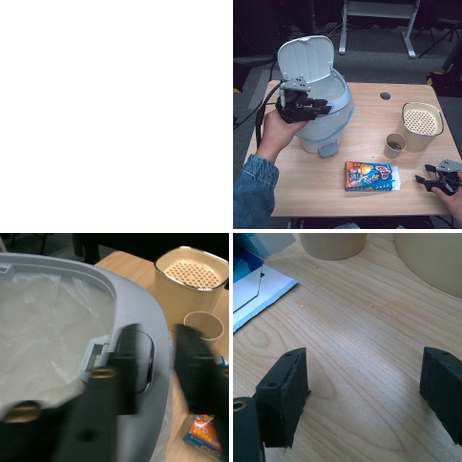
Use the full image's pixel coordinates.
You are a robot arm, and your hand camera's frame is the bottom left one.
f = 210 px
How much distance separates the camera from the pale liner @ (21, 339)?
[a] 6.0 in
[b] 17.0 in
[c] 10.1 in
c
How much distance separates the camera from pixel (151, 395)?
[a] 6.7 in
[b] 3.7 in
b
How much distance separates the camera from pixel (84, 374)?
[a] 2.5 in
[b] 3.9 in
b
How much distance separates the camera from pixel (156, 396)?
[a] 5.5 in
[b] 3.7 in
b
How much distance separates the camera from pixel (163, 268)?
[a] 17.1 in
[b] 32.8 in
a
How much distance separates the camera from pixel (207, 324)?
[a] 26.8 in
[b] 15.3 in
b
